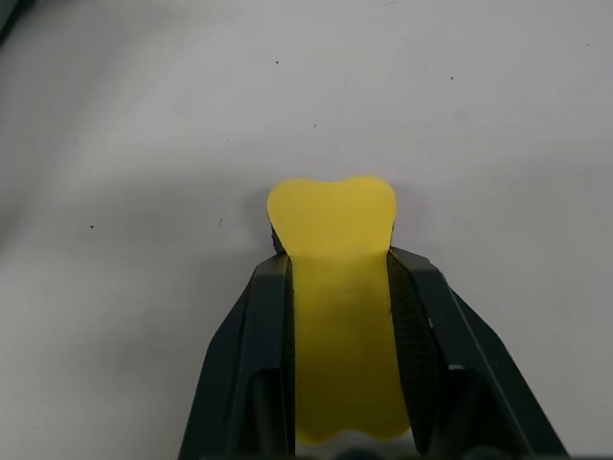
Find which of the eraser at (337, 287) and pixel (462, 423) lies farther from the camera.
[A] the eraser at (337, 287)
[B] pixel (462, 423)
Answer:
A
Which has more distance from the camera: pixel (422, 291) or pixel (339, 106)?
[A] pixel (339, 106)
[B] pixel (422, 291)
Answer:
A
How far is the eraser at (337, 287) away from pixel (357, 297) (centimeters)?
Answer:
0.5 centimetres
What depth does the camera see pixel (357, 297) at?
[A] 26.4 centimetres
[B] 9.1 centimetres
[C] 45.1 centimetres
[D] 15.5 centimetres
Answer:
B
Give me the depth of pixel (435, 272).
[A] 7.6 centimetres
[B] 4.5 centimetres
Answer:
A
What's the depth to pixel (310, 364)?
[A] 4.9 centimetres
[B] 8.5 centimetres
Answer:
B
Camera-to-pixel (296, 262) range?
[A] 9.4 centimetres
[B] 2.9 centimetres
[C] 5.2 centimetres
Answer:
A
